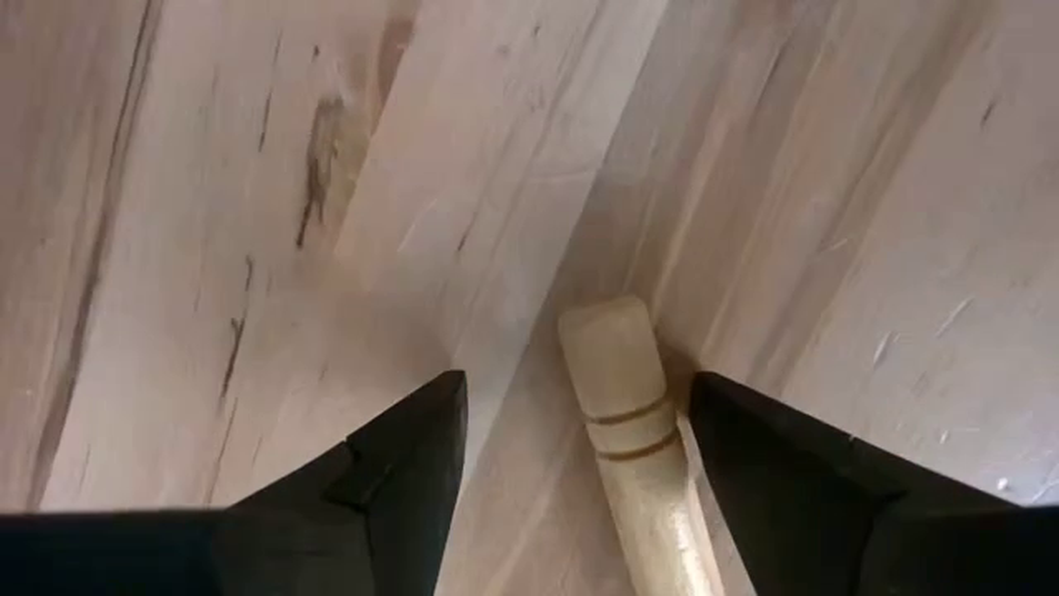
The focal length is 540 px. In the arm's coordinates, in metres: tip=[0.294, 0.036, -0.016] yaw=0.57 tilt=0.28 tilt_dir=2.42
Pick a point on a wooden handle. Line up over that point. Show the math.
Wooden handle: at (604, 331)
Where the gripper would land: (591, 390)
Error right in the picture ≈ 0.001 m
Error up in the picture ≈ 0.013 m
Picture right, in the arm's axes = (cos(yaw), sin(yaw)) = (cos(0.57), sin(0.57)) = (0.842, 0.540)
Picture up, in the arm's axes = (-sin(yaw), cos(yaw)) = (-0.540, 0.842)
Move = error right * picture right + error up * picture up = 0.001 * (0.842, 0.540) + 0.013 * (-0.540, 0.842) = (-0.006, 0.011) m
New position = tip + move = (0.294, 0.036) + (-0.006, 0.011) = (0.288, 0.047) m
Distance to move = sqrt((-0.006)^2 + 0.011^2) = 0.013 m
Lined up to begin with (within 0.02 m)? 0.013 < 0.02, so yes
